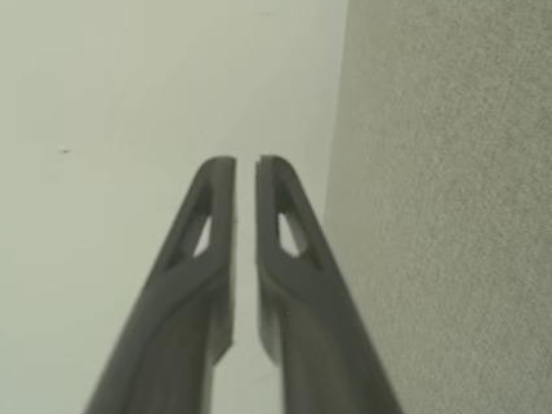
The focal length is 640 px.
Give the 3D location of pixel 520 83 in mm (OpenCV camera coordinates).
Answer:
(80, -41, 205)

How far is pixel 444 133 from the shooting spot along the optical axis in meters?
0.268

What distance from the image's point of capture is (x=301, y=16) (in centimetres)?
58.7

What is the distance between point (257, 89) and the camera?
63.2cm

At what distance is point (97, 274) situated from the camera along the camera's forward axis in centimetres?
76.3

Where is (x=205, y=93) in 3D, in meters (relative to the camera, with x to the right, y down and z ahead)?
(-0.072, -0.114, 0.630)

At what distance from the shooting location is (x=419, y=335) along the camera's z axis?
308 millimetres

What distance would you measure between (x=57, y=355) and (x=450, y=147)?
0.707m

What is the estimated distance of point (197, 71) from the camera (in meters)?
0.613

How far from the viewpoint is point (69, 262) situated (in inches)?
29.45

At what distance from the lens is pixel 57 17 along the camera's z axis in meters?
0.566

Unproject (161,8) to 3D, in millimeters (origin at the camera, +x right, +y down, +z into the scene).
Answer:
(-108, -185, 570)

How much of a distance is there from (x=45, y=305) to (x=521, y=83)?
0.701 meters

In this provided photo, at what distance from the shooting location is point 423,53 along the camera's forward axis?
0.285m
